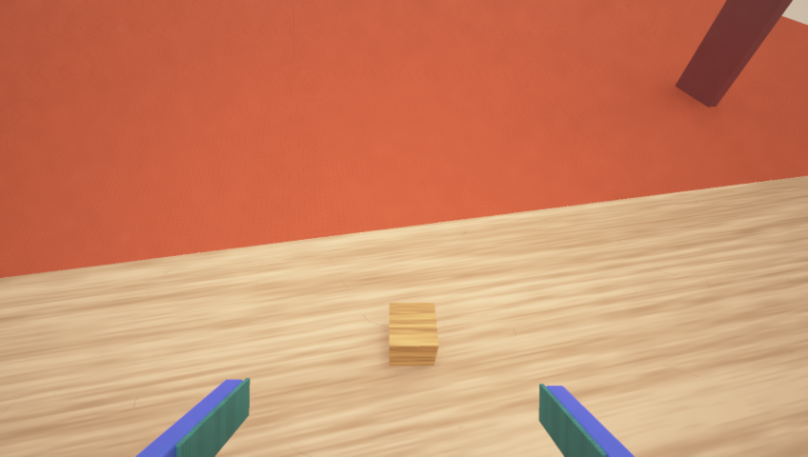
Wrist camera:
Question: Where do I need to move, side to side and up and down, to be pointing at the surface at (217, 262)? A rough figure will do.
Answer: 0.14 m left and 0.03 m up should do it.

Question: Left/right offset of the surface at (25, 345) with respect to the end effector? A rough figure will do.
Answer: Roughly 0.23 m left for the surface at (25, 345).

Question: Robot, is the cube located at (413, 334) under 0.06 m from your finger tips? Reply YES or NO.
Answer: NO

